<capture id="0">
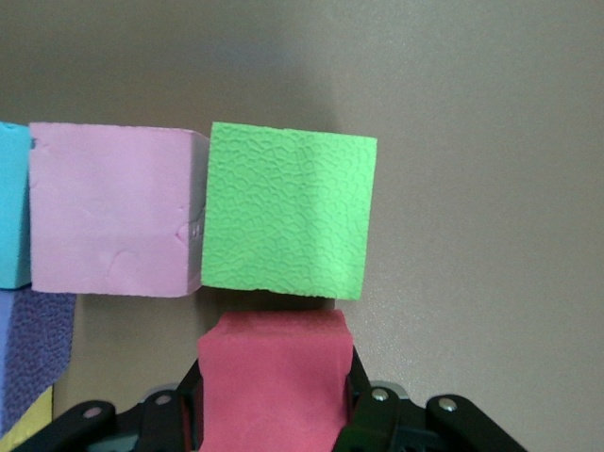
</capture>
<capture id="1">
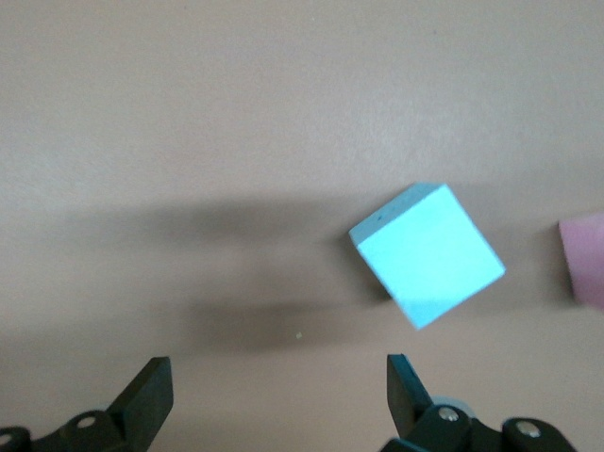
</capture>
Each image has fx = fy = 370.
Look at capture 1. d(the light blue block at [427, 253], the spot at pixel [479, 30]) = 15.4 cm.
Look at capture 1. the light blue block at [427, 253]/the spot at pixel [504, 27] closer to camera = The light blue block at [427, 253].
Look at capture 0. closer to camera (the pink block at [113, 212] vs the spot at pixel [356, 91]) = The pink block at [113, 212].
